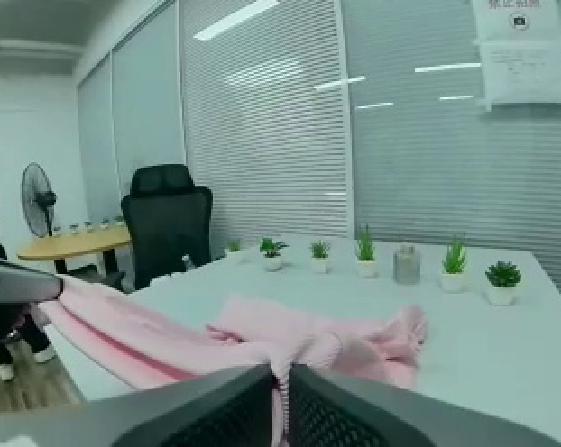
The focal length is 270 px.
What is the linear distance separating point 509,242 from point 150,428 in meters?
1.15

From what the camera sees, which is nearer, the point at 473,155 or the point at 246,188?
the point at 473,155

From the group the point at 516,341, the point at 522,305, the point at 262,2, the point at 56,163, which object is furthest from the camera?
the point at 56,163

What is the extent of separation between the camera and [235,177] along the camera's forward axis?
1.49 metres

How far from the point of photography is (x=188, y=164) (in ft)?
5.61

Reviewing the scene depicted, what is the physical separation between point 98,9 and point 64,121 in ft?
4.40

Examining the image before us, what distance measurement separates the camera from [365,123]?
1051 millimetres

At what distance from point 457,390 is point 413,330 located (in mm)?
120

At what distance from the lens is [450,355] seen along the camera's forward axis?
13.73 inches

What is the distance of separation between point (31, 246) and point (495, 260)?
2.54 meters

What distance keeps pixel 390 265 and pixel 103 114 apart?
113.80 inches

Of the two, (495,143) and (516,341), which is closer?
(516,341)

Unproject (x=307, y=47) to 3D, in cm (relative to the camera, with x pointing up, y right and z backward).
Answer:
(78.9, 11.8, -110.8)

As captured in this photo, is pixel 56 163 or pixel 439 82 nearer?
pixel 439 82

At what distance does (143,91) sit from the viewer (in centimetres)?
188.6

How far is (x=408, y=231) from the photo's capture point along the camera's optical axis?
1.03 metres

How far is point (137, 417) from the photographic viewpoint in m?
0.06

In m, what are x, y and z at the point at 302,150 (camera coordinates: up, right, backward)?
(0.335, 0.098, -1.226)

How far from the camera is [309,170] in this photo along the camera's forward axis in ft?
4.02

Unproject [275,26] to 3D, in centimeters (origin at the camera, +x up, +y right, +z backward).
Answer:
(96.2, -2.9, -117.3)

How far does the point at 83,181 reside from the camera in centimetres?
293.5

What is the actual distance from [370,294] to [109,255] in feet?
5.79

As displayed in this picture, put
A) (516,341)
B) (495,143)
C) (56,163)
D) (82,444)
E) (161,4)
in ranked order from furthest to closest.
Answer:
(56,163)
(161,4)
(495,143)
(516,341)
(82,444)
